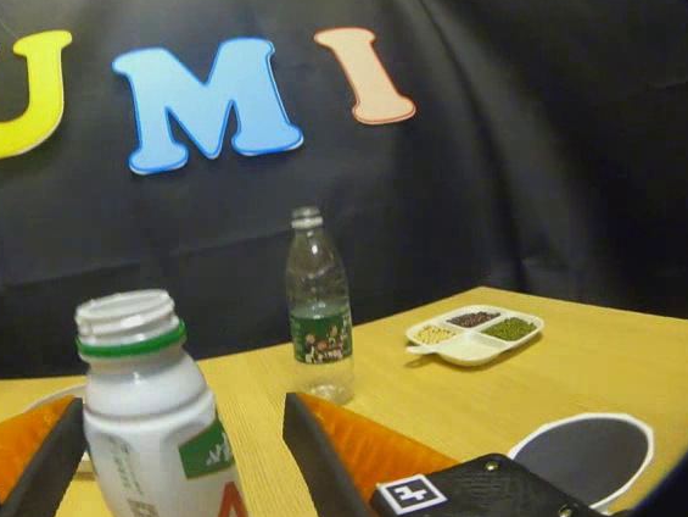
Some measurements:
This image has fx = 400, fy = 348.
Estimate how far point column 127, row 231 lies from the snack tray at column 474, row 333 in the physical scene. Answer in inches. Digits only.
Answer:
22.7
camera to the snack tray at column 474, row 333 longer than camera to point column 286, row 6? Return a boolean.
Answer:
false
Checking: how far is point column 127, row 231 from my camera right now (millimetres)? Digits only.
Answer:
612
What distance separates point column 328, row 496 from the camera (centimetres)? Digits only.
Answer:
9.6
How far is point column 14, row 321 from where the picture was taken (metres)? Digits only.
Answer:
0.513
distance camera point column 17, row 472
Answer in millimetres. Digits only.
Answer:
64
